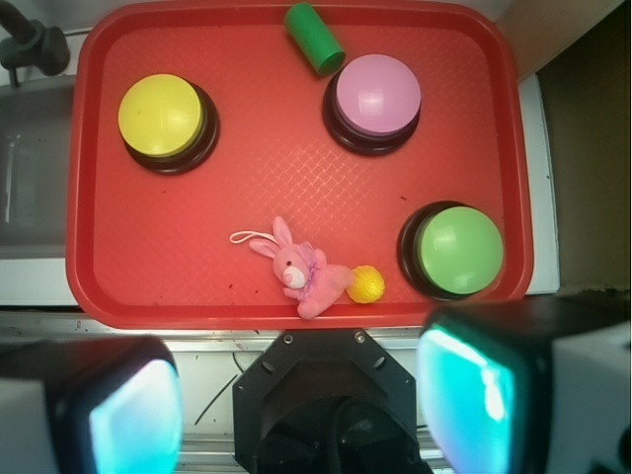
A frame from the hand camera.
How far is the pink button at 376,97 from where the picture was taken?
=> 0.261 m
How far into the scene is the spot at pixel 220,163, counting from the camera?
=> 0.295 m
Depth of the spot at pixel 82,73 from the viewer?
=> 0.288 m
